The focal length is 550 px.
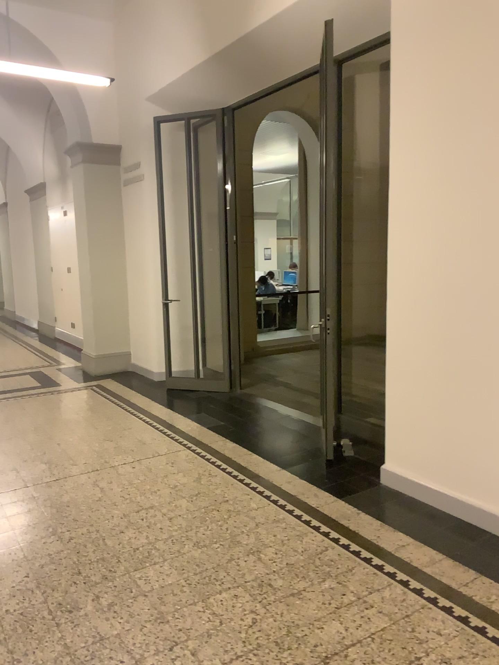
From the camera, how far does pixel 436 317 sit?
129 inches

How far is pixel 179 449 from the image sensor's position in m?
4.41

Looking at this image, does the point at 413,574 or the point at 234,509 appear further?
the point at 234,509

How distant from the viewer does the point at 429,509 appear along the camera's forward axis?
3.31m

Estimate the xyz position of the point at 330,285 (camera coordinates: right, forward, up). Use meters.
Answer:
(0.70, 4.76, 0.34)

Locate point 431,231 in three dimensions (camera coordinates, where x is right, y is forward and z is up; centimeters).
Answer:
(108, 326, 55)

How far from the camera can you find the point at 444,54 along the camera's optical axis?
10.0ft

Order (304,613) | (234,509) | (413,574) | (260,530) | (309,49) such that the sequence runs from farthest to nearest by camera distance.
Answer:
(309,49) → (234,509) → (260,530) → (413,574) → (304,613)

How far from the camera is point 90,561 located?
281 cm

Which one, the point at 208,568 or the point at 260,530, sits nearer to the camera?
the point at 208,568

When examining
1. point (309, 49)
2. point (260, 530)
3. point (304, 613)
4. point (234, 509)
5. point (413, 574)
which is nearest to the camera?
point (304, 613)

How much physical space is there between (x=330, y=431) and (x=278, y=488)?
122 centimetres

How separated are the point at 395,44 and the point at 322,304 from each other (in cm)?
218

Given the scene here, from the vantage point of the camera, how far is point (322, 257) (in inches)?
189

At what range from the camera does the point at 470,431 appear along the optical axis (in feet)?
10.3

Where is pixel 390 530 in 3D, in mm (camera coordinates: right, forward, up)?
(787, 3074, -1139)

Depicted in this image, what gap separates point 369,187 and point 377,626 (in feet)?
11.7

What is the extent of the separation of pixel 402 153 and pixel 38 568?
3.06 metres

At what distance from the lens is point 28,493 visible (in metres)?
3.65

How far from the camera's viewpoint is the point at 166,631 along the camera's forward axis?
2.29 m

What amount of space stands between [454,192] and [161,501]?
2546 mm

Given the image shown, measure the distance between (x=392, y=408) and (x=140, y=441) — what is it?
2.13 m

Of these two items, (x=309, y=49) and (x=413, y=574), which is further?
(x=309, y=49)
